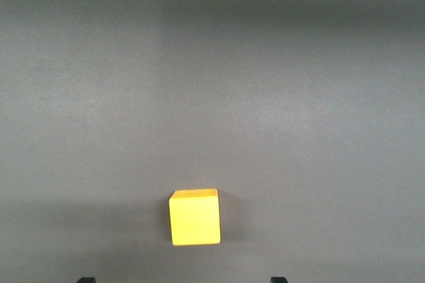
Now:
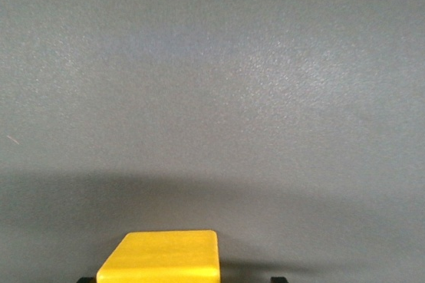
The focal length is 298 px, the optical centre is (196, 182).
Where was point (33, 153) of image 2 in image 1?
[128, 155]
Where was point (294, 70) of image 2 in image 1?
[247, 114]
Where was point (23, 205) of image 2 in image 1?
[122, 179]
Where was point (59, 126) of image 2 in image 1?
[140, 142]
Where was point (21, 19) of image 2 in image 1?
[124, 95]
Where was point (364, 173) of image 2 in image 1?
[283, 160]
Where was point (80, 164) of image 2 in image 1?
[149, 159]
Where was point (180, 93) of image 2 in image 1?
[196, 125]
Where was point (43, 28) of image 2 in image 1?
[134, 98]
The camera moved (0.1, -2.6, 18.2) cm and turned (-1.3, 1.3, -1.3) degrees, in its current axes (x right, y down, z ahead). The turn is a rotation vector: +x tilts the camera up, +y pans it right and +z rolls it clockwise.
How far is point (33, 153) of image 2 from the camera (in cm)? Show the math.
In image 1: (128, 155)
Lens distortion: small
Corrected for the turn = (128, 155) rotated by (1.3, -1.3, 1.3) degrees = (121, 146)
Shift in x = 121 - 33 = 88 px
Pixels from centre = 121 - 196 = -75 px
Depth = (focal length × move right - pixels from centre × move ahead) / shift = (298 × 0.1 - (-75) × 18.2) / 88 = (29.8 - (-1365)) / 88 = 1394.8 / 88 = 15.8 cm
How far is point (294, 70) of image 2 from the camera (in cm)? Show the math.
In image 1: (247, 114)
Lens distortion: small
Corrected for the turn = (247, 114) rotated by (1.3, -1.3, 1.3) degrees = (242, 108)
Shift in x = 242 - 294 = -52 px
Pixels from centre = 242 - 196 = 46 px
Depth = (focal length × move right - pixels from centre × move ahead) / shift = (298 × 0.1 - 46 × 18.2) / (-52) = (29.8 - 837.2) / (-52) = -807.4 / (-52) = 15.5 cm
